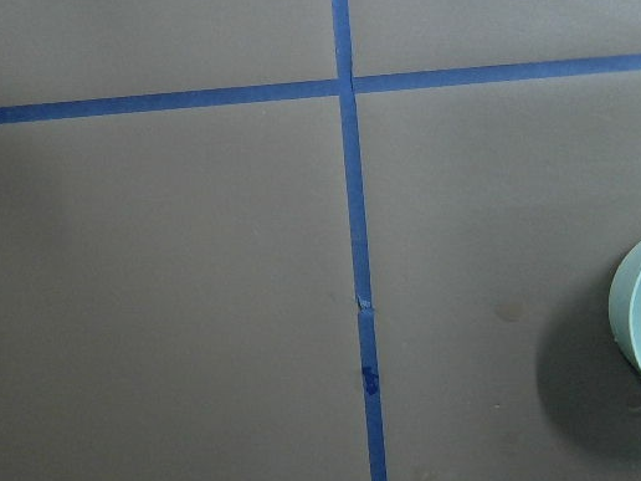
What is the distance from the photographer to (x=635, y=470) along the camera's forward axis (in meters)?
0.362

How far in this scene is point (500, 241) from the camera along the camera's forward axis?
1.160ft

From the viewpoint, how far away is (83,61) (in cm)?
33.9

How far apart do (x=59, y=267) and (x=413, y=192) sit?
0.714 feet

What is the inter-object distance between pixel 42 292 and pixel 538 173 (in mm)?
307

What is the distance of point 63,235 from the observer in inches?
13.51

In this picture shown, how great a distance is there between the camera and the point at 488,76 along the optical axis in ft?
1.147

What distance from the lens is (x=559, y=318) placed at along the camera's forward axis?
1.171ft

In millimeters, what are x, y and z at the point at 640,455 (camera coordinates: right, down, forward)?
(199, 134, 362)

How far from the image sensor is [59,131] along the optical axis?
13.41 inches

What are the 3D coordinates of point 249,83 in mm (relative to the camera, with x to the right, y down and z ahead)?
(-43, -93, 344)

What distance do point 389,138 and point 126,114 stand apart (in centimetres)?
15.8

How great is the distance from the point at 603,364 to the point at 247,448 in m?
0.224

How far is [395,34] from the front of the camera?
0.346m

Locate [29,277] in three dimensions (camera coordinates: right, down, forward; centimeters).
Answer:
(-17.5, 2.2, 34.4)

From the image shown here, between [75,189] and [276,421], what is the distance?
18.5 cm

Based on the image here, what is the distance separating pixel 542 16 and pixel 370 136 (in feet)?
0.412

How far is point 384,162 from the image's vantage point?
349 mm
